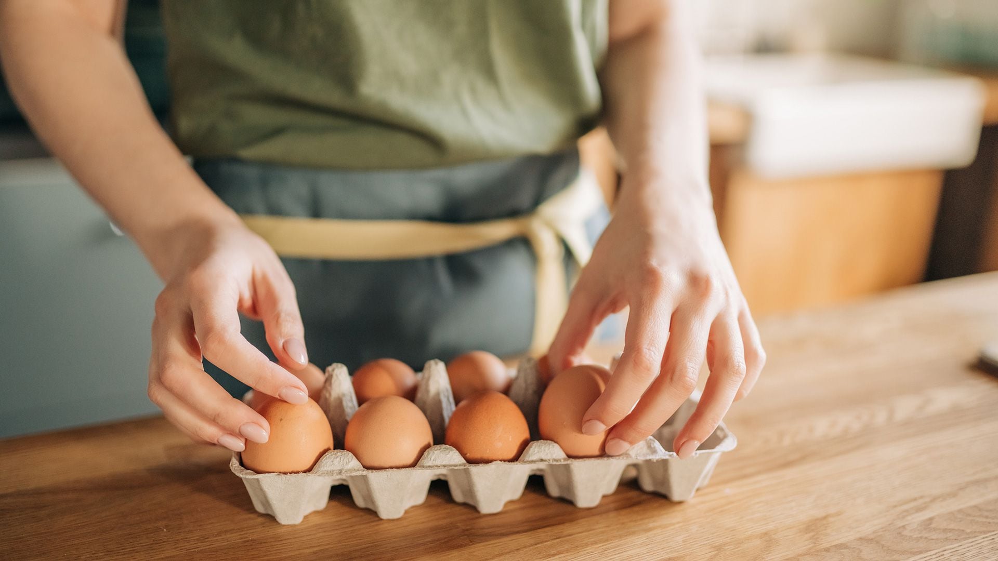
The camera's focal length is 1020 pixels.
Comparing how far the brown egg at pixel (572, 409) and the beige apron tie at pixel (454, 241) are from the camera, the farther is the beige apron tie.
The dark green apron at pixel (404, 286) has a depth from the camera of sixty-seven centimetres.
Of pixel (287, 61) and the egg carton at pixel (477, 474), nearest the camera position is the egg carton at pixel (477, 474).
